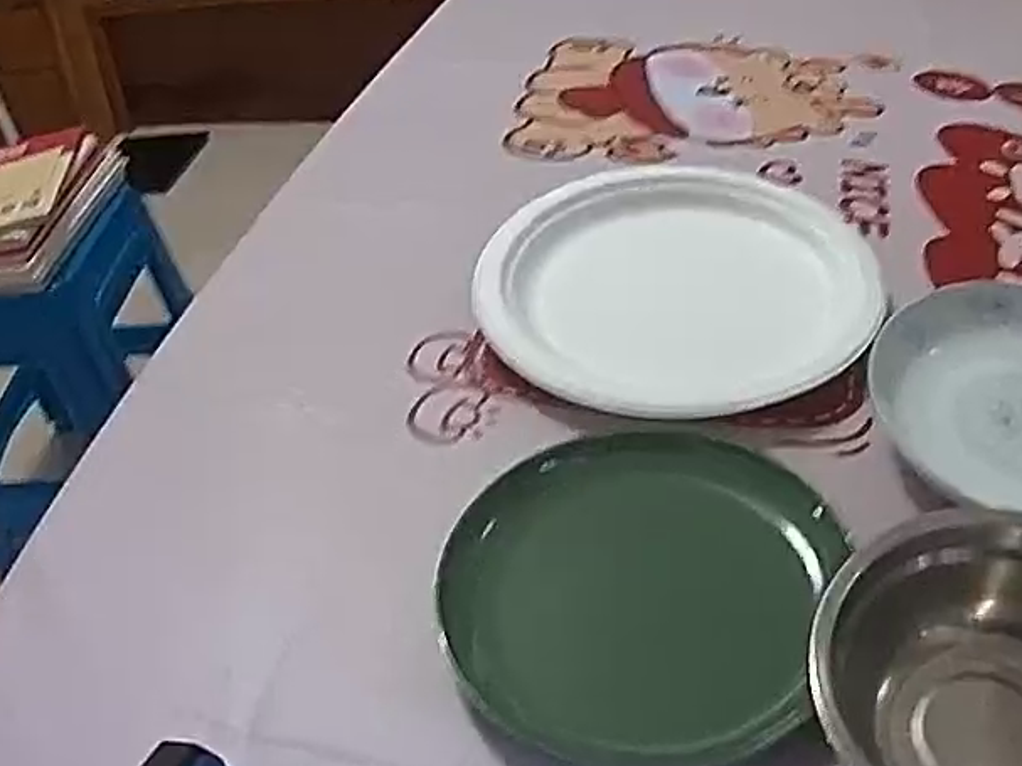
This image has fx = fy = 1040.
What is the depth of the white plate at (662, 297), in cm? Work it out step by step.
Physical size ≈ 23.3 cm
Edges: (472, 292), (884, 292)
Size in pixels = 884 − 472 = 412 px
Distance = focal length × physical size / size in pixels = 1040 × 23.3 / 412 = 58.8 cm
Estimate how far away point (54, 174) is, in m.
1.07
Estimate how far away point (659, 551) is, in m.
0.46
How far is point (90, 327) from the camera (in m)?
1.13
